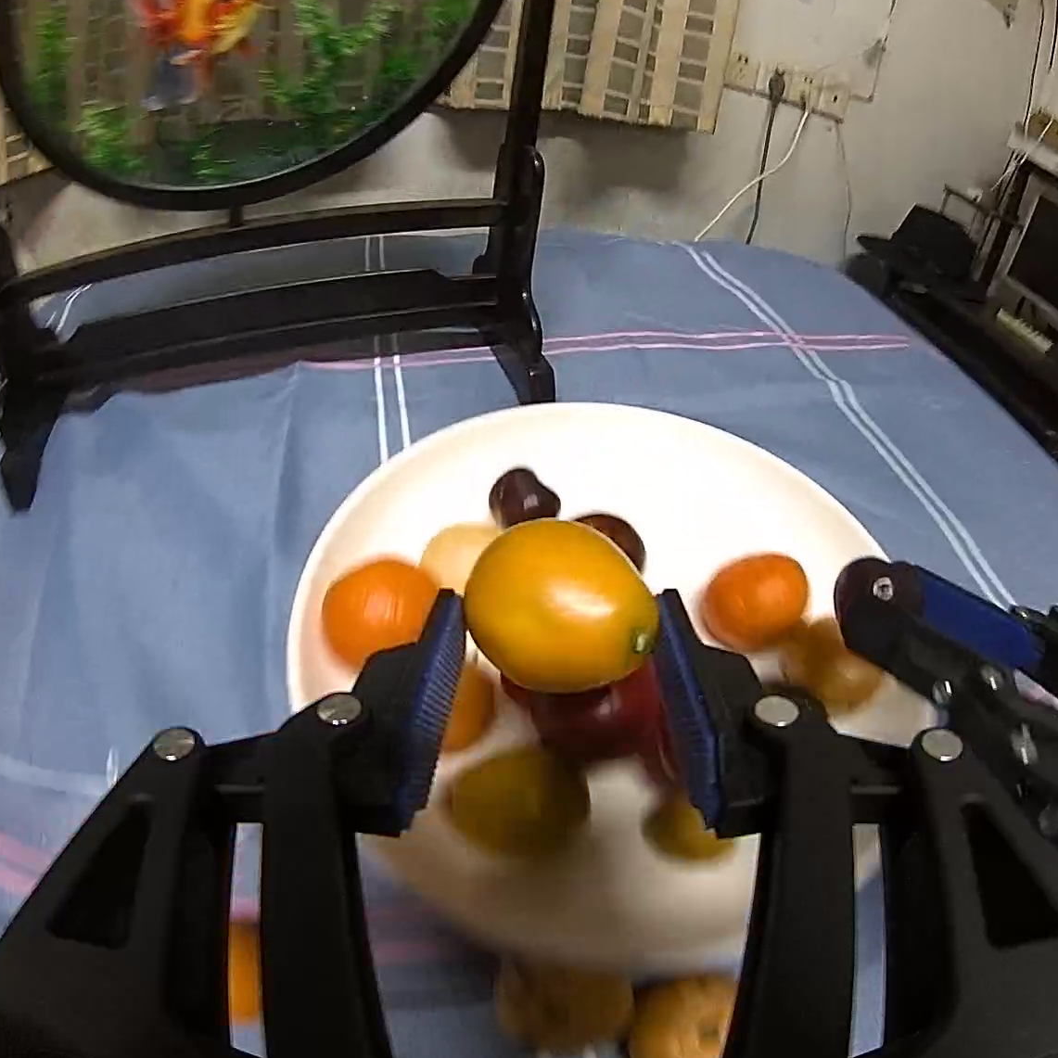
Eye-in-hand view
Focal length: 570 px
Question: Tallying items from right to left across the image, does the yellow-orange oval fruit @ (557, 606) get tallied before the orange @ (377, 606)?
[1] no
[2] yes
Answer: 2

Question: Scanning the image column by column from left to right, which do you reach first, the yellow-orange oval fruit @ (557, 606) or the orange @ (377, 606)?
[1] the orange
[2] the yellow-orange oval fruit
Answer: 1

